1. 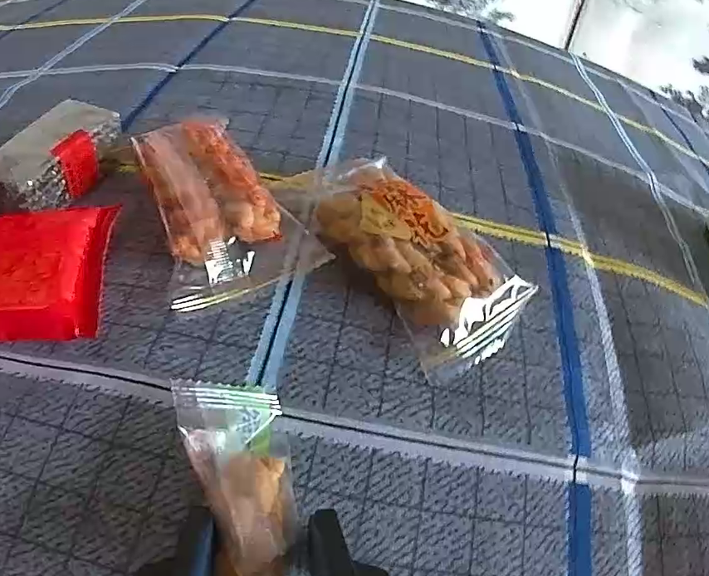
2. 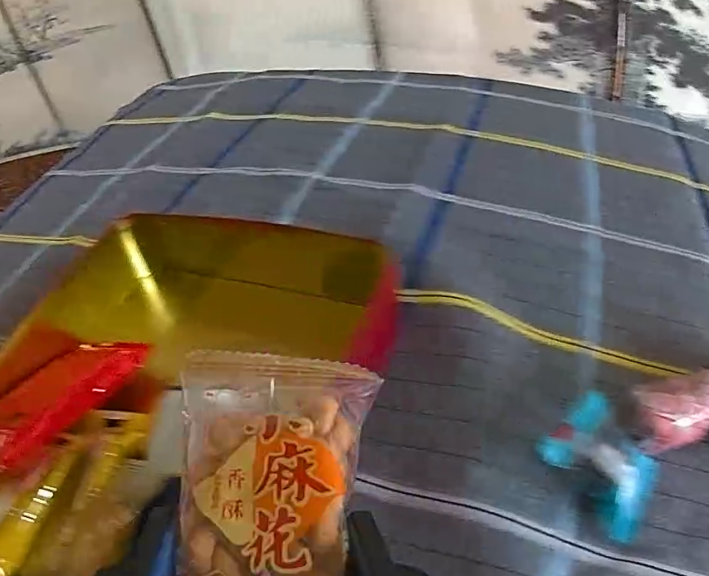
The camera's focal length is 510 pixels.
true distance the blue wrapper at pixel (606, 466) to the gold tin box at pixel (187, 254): 255 millimetres
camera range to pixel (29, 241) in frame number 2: 393 millimetres
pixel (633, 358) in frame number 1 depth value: 185 millimetres
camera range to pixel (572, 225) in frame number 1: 237 millimetres
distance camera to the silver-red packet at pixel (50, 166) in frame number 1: 167 millimetres
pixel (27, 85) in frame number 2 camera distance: 1238 millimetres
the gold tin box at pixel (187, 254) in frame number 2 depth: 302 millimetres
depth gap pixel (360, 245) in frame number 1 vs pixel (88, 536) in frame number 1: 70 millimetres
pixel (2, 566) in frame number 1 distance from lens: 93 millimetres
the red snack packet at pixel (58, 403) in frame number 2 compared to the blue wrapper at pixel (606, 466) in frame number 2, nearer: the blue wrapper
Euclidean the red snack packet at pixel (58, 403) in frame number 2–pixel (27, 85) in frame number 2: 1493 millimetres
